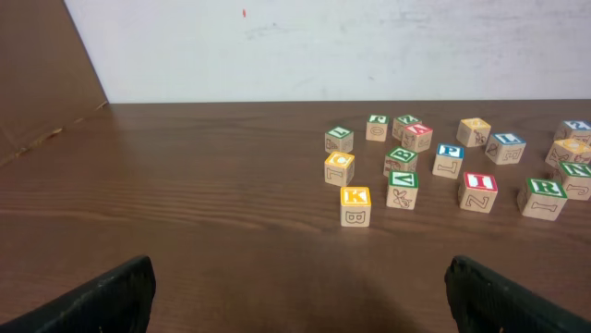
- how far forward must the claw go to be level with the green-faced cube seen at x=542, y=194
(Unit: centimetres) Answer in JSON.
- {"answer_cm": 18.2}
- gripper has to go left to reach the green-faced cube seen at x=542, y=194? Answer in JSON.
- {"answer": false}
